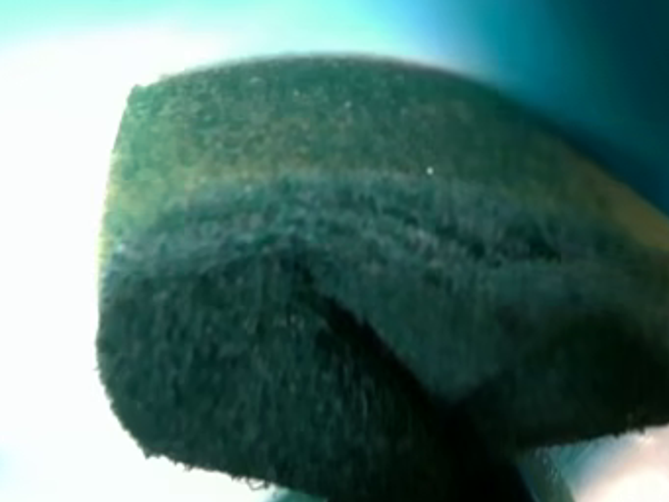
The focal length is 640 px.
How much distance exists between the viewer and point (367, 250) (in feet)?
0.27

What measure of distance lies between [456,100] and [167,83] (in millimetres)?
34

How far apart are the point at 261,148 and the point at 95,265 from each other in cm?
2.7

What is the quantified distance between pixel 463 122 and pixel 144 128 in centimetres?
3.9

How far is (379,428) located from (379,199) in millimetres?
30

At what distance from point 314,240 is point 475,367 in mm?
27

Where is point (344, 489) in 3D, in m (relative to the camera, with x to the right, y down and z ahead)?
(0.001, 0.026, 0.072)

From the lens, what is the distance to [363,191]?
80 mm

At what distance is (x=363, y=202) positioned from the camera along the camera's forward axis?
0.264ft

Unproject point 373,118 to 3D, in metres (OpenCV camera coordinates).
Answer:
(0.005, -0.016, 0.078)

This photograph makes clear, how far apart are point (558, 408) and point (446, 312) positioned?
0.02 meters

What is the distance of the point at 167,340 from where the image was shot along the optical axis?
89 millimetres

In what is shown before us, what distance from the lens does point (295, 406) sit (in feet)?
0.28

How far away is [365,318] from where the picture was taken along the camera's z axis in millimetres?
85

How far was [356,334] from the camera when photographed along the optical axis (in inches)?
3.32

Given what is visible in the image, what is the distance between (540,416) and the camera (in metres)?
0.09

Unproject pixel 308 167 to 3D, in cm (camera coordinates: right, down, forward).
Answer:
(-0.3, -1.0, 7.9)

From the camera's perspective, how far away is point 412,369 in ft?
0.28
